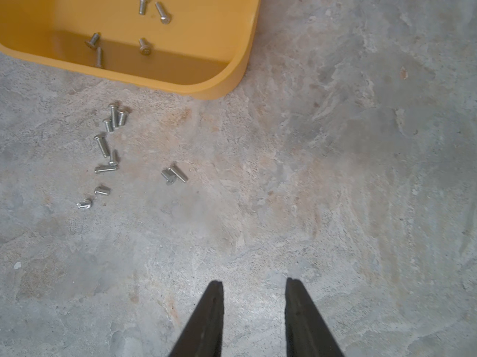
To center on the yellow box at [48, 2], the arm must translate left.
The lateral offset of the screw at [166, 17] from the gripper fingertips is 3.8 in left.
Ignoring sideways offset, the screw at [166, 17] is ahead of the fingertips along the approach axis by 8.9 in.
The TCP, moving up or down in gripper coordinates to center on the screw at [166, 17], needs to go 3.5 in up.
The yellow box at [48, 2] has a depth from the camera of 10.6 in.
